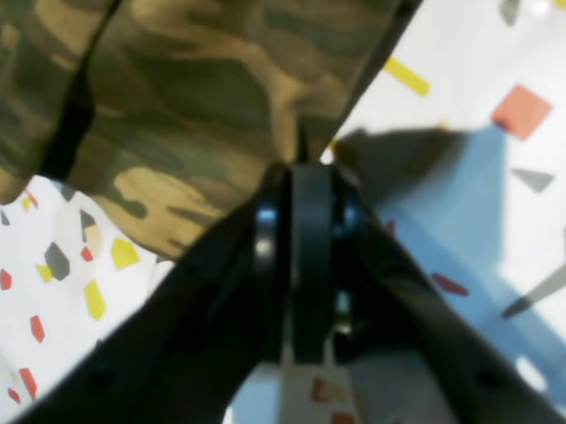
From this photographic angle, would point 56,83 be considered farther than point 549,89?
Yes

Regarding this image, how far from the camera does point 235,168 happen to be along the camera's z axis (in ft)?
0.41

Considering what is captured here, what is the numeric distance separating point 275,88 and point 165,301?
5.8cm

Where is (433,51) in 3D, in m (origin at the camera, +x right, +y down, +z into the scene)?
(0.032, -0.034, 0.100)

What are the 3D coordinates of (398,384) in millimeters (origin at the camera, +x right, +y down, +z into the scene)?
(19, 29, 77)

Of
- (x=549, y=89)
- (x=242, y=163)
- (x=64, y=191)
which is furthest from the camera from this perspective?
(x=64, y=191)

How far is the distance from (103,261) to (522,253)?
0.13m

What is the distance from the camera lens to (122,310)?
0.16m

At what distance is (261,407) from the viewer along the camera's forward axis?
136mm

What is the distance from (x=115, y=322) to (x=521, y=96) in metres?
0.14

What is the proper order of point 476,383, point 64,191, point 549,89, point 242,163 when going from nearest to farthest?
1. point 476,383
2. point 549,89
3. point 242,163
4. point 64,191

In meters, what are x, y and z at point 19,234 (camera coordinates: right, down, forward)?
(-0.100, 0.009, 0.184)

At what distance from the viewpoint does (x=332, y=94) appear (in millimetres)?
106

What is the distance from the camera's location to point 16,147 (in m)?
0.16

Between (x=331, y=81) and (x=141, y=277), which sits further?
(x=141, y=277)

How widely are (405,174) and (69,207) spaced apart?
11.9 cm

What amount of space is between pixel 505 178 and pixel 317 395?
0.243 ft

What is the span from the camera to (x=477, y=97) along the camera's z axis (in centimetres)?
9.7

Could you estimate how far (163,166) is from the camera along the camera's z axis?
0.458ft

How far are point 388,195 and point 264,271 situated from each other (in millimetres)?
38

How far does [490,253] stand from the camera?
0.10 meters

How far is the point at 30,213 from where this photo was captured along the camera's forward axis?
0.586 ft

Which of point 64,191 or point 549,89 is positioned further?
point 64,191
